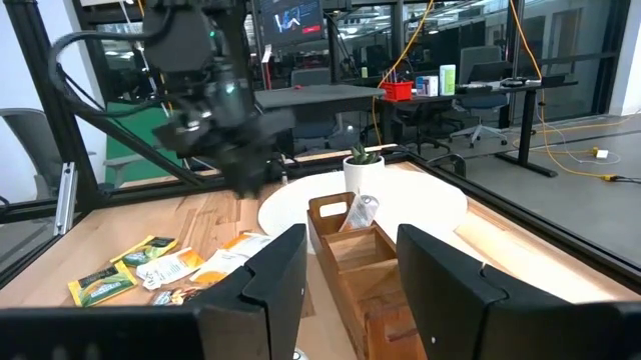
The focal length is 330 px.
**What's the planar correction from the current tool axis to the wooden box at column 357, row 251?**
2.7 centimetres right; 17.1 centimetres down

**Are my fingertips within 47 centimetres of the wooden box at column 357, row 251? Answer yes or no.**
yes

